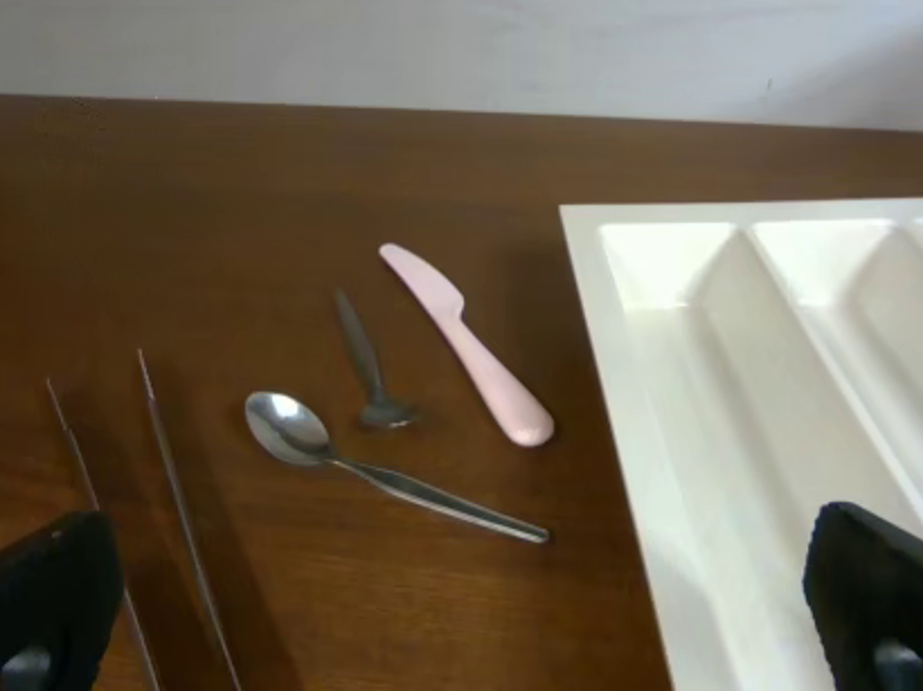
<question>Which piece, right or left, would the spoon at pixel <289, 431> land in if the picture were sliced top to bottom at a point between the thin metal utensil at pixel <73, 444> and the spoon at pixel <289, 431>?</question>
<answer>right</answer>
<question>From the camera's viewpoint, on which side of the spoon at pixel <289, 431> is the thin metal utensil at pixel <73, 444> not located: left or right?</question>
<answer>right</answer>
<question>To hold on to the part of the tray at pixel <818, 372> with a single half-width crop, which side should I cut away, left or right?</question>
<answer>left</answer>
